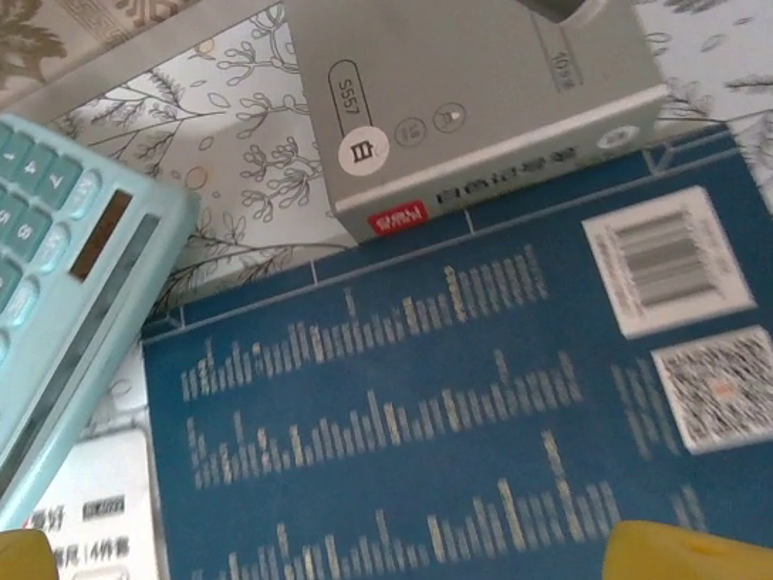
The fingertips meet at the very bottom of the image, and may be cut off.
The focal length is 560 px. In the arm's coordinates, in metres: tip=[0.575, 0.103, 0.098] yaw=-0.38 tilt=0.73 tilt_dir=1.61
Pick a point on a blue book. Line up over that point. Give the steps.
Blue book: pixel (432, 469)
Going straight down, the gripper lands at: (407, 516)
Gap right in the picture ≈ 0.007 m
Gap up in the picture ≈ 0.012 m
Picture right, in the arm's axes = (cos(yaw), sin(yaw)) = (cos(-0.38), sin(-0.38)) = (0.929, -0.371)
Picture up, in the arm's axes = (-sin(yaw), cos(yaw)) = (0.371, 0.929)
Move = gap right × picture right + gap up × picture up = 0.007 × (0.929, -0.371) + 0.012 × (0.371, 0.929) = (0.011, 0.009) m
Goal = tip + move = (0.575, 0.103) + (0.011, 0.009) = (0.586, 0.112) m
Length of the move = √(0.011² + 0.009²) = 0.014 m
Lined up already (within 0.02 m)? 0.014 < 0.02, so yes
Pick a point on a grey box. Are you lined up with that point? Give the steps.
Grey box: pixel (475, 100)
Going straight down, the gripper lands at: (407, 516)
Gap right in the picture ≈ 0.028 m
Gap up in the picture ≈ 0.106 m
Picture right, in the arm's axes = (cos(yaw), sin(yaw)) = (cos(-0.38), sin(-0.38)) = (0.929, -0.371)
Picture up, in the arm's axes = (-sin(yaw), cos(yaw)) = (0.371, 0.929)
Move = gap right × picture right + gap up × picture up = 0.028 × (0.929, -0.371) + 0.106 × (0.371, 0.929) = (0.065, 0.088) m
Goal = tip + move = (0.575, 0.103) + (0.065, 0.088) = (0.640, 0.191) m
Length of the move = √(0.065² + 0.088²) = 0.109 m
Lined up (within 0.02 m)? 0.109 ≥ 0.02, so no
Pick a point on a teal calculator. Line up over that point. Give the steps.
Teal calculator: pixel (20, 285)
Going straight down, the gripper lands at: (407, 516)
Gap right in the picture ≈ -0.129 m
Gap up in the picture ≈ 0.077 m
Picture right, in the arm's axes = (cos(yaw), sin(yaw)) = (cos(-0.38), sin(-0.38)) = (0.929, -0.371)
Picture up, in the arm's axes = (-sin(yaw), cos(yaw)) = (0.371, 0.929)
Move = gap right × picture right + gap up × picture up = -0.129 × (0.929, -0.371) + 0.077 × (0.371, 0.929) = (-0.091, 0.119) m
Goal = tip + move = (0.575, 0.103) + (-0.091, 0.119) = (0.484, 0.222) m
Length of the move = √((-0.091)² + 0.119²) = 0.150 m
Lined up already (within 0.02 m)? 0.150 ≥ 0.02, so no
